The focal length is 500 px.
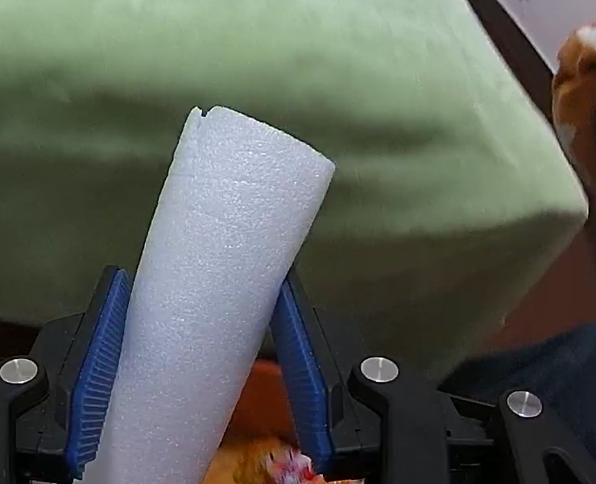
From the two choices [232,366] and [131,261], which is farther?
[131,261]

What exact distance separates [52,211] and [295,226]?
0.20 meters

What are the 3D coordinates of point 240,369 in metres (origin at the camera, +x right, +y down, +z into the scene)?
(-0.012, 0.030, 0.112)

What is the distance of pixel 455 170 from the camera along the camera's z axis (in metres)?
0.30

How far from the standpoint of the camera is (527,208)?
31.4 cm

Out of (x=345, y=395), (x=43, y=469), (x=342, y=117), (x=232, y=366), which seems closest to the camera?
(x=43, y=469)

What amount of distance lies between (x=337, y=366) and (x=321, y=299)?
0.905ft

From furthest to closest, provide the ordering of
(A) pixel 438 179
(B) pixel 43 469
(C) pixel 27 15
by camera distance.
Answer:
(A) pixel 438 179 → (C) pixel 27 15 → (B) pixel 43 469

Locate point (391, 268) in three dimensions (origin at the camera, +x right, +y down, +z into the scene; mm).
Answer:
(64, 19, 336)

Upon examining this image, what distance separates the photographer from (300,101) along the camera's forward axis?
24.6 cm

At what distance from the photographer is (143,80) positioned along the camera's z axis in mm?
217

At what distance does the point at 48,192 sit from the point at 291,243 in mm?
191

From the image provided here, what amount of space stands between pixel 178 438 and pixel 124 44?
0.18 m

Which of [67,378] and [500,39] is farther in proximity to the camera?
[500,39]

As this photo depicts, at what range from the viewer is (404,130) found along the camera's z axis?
277 millimetres

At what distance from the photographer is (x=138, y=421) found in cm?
10.5

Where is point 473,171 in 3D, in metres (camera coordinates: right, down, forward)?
(0.115, -0.041, 0.306)

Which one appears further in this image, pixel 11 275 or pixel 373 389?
pixel 11 275

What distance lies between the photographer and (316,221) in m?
0.30

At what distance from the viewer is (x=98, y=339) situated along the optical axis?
8.9 centimetres

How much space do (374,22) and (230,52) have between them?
0.12 m

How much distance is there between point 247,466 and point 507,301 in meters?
0.30

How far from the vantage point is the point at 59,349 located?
0.08 meters
